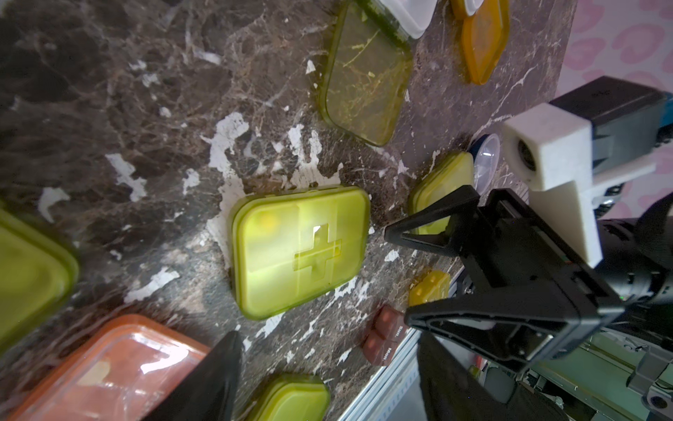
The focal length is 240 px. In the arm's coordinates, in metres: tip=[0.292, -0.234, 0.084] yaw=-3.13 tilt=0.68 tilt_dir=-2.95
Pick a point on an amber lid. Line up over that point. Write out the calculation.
Amber lid: at (484, 44)
Going straight down, the gripper lands at: (271, 277)
Offset right in the image ~ 0.241 m
Offset up in the image ~ 0.141 m
Image right, in the arm's axes = (cos(yaw), sin(yaw)) = (cos(-3.13), sin(-3.13)) = (-1.000, -0.012)
Image up, in the arm's axes = (-sin(yaw), cos(yaw)) = (0.012, -1.000)
Move = offset right * image right + offset up * image up = 0.241 * (-1.000, -0.012) + 0.141 * (0.012, -1.000) = (-0.239, -0.144) m
Target = tip + move = (0.292, -0.234) + (-0.239, -0.144) = (0.053, -0.378) m
Distance to move = sqrt((-0.239)**2 + (-0.144)**2) = 0.279 m
Lined up already (within 0.02 m)? 0.279 >= 0.02, so no
